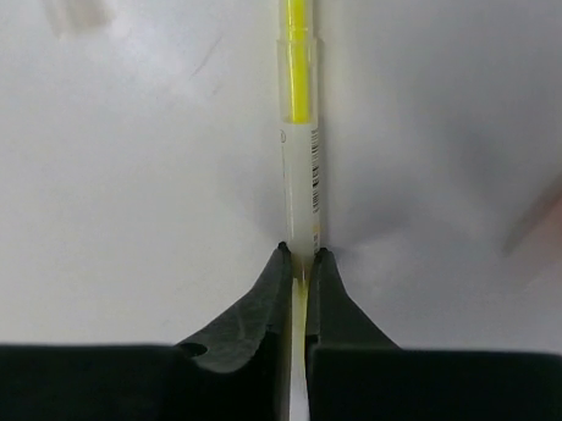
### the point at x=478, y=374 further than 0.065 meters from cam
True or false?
False.

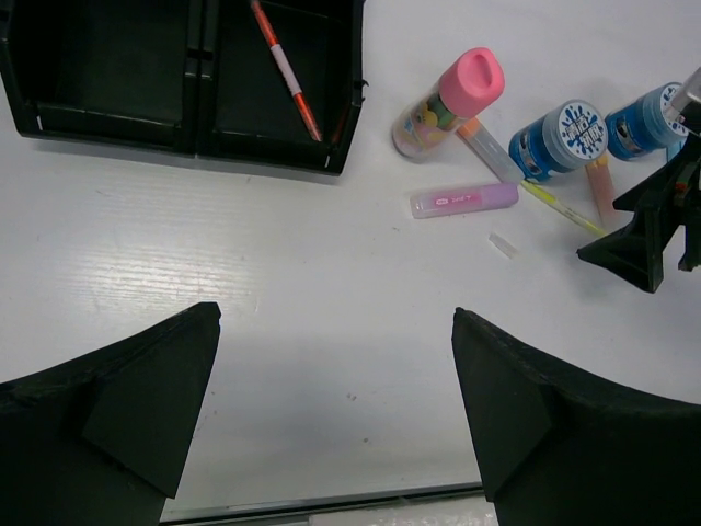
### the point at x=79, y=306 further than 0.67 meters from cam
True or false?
False.

